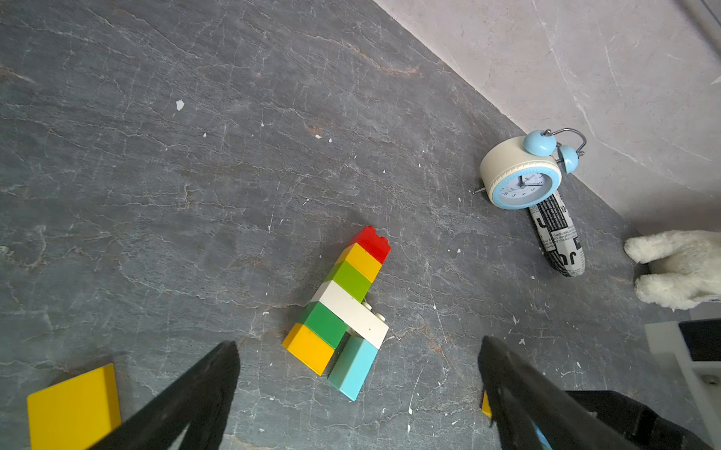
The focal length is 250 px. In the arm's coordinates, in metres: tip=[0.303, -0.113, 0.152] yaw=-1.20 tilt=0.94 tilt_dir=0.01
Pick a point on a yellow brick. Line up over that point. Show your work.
Yellow brick: pixel (304, 344)
Going straight down, the gripper lands at: (296, 342)
Error right in the image ≈ 0.006 m
Error up in the image ≈ -0.001 m
Image right, in the arm's axes = (cos(yaw), sin(yaw)) = (cos(-1.20), sin(-1.20)) = (0.362, -0.932)
Image up, in the arm's axes = (-sin(yaw), cos(yaw)) = (0.932, 0.362)
Move = error right × image right + error up × image up = 0.006 × (0.362, -0.932) + (-0.001) × (0.932, 0.362) = (0.001, -0.006) m
Target = tip + move = (0.303, -0.113) + (0.001, -0.006) = (0.304, -0.119) m
Length of the move = √(0.001² + (-0.006)²) = 0.006 m
Already lined up (within 0.02 m)? 0.006 < 0.02, so yes
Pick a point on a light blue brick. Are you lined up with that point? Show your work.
Light blue brick: pixel (354, 363)
Going straight down, the gripper lands at: (296, 342)
Error right in the image ≈ 0.046 m
Error up in the image ≈ -0.015 m
Image right, in the arm's axes = (cos(yaw), sin(yaw)) = (cos(-1.20), sin(-1.20)) = (0.362, -0.932)
Image up, in the arm's axes = (-sin(yaw), cos(yaw)) = (0.932, 0.362)
Move = error right × image right + error up × image up = 0.046 × (0.362, -0.932) + (-0.015) × (0.932, 0.362) = (0.003, -0.048) m
Target = tip + move = (0.303, -0.113) + (0.003, -0.048) = (0.306, -0.161) m
Length of the move = √(0.003² + (-0.048)²) = 0.048 m
Lined up (within 0.02 m)? 0.048 ≥ 0.02, so no
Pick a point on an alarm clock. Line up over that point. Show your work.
Alarm clock: pixel (519, 169)
Going straight down, the gripper lands at: (296, 342)
Error right in the image ≈ 0.239 m
Error up in the image ≈ 0.171 m
Image right, in the arm's axes = (cos(yaw), sin(yaw)) = (cos(-1.20), sin(-1.20)) = (0.362, -0.932)
Image up, in the arm's axes = (-sin(yaw), cos(yaw)) = (0.932, 0.362)
Move = error right × image right + error up × image up = 0.239 × (0.362, -0.932) + 0.171 × (0.932, 0.362) = (0.246, -0.161) m
Target = tip + move = (0.303, -0.113) + (0.246, -0.161) = (0.549, -0.274) m
Length of the move = √(0.246² + (-0.161)²) = 0.294 m
Already lined up (within 0.02 m)? 0.294 ≥ 0.02, so no
